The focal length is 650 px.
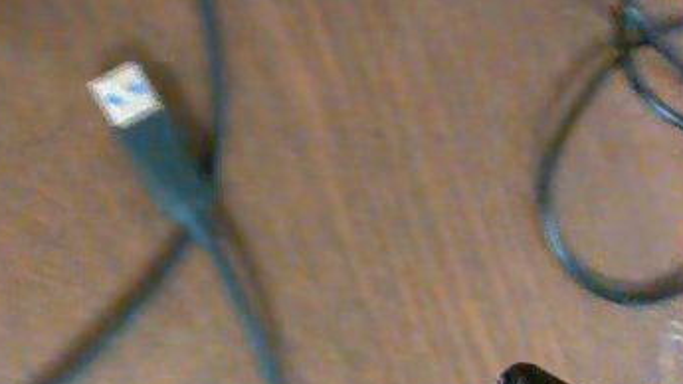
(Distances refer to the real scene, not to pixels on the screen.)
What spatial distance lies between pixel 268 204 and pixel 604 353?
0.120 metres

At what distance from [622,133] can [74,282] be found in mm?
172

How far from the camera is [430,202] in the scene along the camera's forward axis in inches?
7.52

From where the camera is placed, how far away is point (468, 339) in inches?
7.77

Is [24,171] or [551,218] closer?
[24,171]

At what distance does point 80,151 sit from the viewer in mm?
151

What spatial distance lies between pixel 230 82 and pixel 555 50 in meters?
0.103

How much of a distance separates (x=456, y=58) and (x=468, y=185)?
37 millimetres

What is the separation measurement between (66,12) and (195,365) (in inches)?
3.75

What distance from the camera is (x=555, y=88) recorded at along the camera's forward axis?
208mm

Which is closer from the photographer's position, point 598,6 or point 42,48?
point 42,48

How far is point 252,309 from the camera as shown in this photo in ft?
0.559

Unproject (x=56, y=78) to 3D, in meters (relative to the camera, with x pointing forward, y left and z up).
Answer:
(0.148, 0.070, 0.028)

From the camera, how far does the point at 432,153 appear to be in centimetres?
19.1

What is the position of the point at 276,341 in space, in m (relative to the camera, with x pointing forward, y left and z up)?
(0.173, 0.018, -0.040)

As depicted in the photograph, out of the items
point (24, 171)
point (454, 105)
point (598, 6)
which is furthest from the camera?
point (598, 6)

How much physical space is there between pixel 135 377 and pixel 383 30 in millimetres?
115

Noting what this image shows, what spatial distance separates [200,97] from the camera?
6.41 inches

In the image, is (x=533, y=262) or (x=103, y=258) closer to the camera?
(x=103, y=258)

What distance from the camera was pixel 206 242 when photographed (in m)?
0.164

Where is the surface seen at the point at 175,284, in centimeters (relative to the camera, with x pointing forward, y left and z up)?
(16.2, 4.3, -2.4)

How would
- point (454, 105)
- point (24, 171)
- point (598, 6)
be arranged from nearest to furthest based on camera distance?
1. point (24, 171)
2. point (454, 105)
3. point (598, 6)

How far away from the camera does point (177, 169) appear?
159mm
